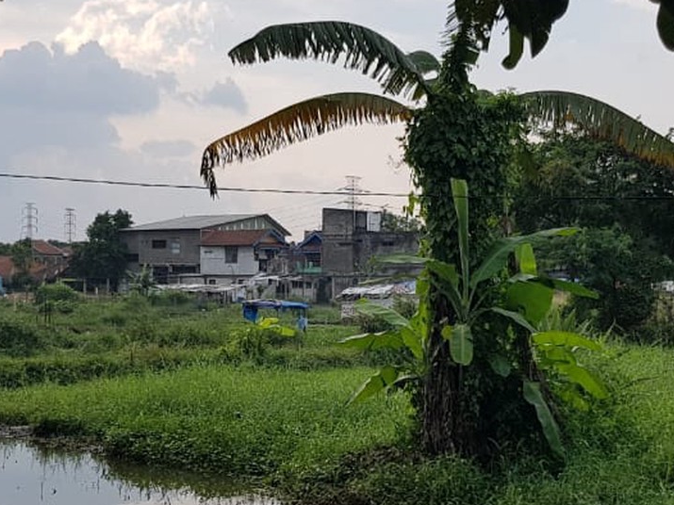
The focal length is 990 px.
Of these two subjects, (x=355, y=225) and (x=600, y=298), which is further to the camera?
(x=355, y=225)

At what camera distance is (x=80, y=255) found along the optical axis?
122 ft

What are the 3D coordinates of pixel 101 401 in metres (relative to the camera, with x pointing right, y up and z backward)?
(-2.99, -1.89, -12.38)

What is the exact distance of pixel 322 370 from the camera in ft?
49.5

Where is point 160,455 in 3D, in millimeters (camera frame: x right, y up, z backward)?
(-1825, -2102, -10117)

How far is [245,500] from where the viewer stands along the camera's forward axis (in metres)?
8.48

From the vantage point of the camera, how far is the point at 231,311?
25.3 meters

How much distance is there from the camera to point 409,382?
8132 mm

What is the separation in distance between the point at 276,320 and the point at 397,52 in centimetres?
1106

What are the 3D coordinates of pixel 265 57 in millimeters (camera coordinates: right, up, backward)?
(-528, 1421, -7256)

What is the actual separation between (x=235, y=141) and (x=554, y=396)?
3.24 m

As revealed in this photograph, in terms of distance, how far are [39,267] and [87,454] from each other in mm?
32010

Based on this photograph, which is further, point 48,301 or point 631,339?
point 48,301

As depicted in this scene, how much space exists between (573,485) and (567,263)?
9.48m

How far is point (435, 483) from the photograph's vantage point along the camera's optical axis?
7177mm

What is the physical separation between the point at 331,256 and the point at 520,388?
29.9 meters

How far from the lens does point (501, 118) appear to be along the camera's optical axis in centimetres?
789

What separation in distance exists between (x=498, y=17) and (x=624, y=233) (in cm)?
1589

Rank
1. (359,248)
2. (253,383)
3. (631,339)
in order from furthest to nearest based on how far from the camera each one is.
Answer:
(359,248) > (631,339) > (253,383)

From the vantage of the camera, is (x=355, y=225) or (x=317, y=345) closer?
(x=317, y=345)

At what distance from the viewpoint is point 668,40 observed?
1460mm

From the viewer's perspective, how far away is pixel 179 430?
1045cm

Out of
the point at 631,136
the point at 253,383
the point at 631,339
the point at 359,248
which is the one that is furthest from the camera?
the point at 359,248
